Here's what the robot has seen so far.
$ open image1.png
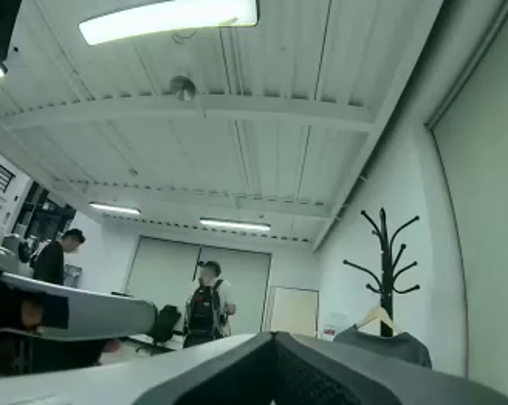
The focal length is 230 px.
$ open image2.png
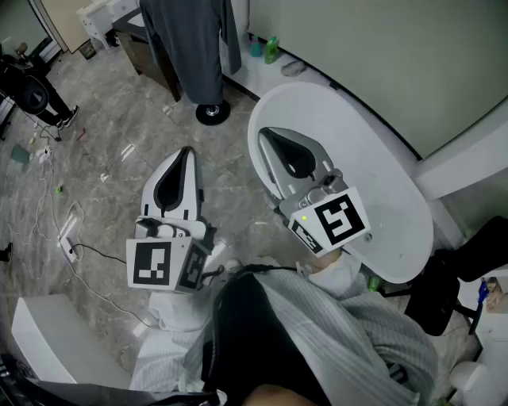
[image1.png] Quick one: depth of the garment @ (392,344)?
Approx. 0.70 meters.

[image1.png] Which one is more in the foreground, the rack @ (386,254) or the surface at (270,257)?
The rack @ (386,254).

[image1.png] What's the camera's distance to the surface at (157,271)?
Approx. 5.09 meters.

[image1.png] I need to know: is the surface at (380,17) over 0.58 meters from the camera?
Yes.

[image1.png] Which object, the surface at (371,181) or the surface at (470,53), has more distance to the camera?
The surface at (371,181).

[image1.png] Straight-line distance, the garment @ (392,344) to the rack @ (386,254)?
Approx. 0.41 meters.

